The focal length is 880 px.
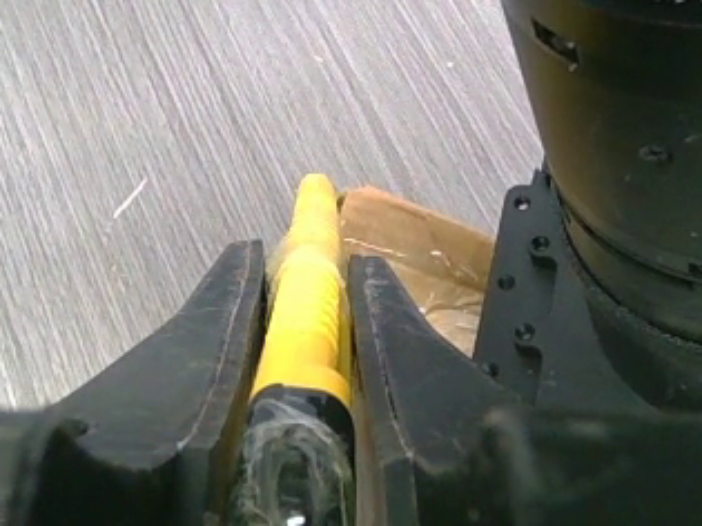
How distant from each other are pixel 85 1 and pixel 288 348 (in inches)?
14.54

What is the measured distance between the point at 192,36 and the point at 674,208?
356 mm

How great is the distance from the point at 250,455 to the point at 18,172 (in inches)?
12.85

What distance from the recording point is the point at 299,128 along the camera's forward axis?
423 mm

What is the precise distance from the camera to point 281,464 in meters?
0.086

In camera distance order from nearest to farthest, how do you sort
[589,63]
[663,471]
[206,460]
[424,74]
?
[663,471] < [206,460] < [589,63] < [424,74]

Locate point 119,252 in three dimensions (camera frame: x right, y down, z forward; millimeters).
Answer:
(-100, -5, 375)

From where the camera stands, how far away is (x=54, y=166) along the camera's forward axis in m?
0.383

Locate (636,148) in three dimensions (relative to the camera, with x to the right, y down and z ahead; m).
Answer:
(0.034, -0.014, 0.104)

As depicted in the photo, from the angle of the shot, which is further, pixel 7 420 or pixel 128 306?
pixel 128 306

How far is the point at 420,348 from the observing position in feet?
0.330

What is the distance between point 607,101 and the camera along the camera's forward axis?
0.099 m

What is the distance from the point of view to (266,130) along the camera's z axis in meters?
0.418

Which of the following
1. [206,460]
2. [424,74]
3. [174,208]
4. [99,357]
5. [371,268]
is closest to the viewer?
[206,460]

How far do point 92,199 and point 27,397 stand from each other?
0.296ft

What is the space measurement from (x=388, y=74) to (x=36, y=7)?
7.08 inches

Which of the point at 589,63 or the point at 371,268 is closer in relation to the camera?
the point at 589,63

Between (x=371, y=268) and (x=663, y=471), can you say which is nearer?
(x=663, y=471)

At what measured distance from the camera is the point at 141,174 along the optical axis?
15.44 inches

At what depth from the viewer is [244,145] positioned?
1.349 feet

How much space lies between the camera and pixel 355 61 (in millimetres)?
448

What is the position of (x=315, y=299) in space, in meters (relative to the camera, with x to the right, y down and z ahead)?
(-0.005, 0.005, 0.115)

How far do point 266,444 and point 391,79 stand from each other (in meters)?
0.380
